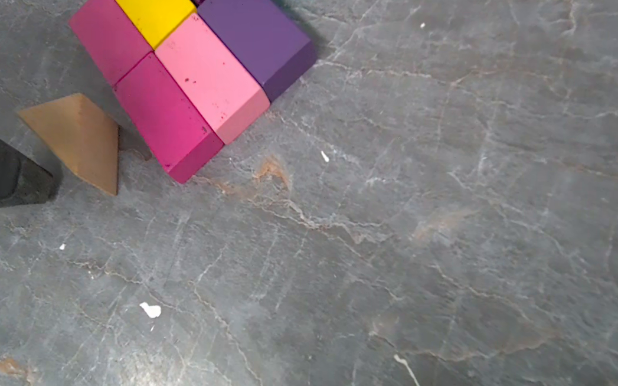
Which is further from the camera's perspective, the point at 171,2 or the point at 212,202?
the point at 171,2

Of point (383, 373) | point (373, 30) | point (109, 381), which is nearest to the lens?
point (383, 373)

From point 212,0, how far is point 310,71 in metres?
0.062

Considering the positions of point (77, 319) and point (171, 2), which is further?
point (171, 2)

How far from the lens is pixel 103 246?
193 millimetres

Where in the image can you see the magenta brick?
[167,115]

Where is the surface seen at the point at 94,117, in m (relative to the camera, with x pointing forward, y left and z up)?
(0.192, 0.106, 0.034)

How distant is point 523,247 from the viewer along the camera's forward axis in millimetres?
154

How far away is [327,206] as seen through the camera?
0.175 metres

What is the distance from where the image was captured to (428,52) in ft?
0.619

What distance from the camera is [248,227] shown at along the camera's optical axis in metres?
0.180

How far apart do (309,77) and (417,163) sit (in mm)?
66

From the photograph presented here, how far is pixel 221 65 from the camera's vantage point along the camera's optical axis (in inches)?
7.64

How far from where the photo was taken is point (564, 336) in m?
0.143

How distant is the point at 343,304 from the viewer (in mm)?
160

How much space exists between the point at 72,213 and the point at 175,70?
0.090 meters

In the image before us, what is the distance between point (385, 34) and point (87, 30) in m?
0.163

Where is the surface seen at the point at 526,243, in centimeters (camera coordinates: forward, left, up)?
(15.5, -8.1, -1.8)
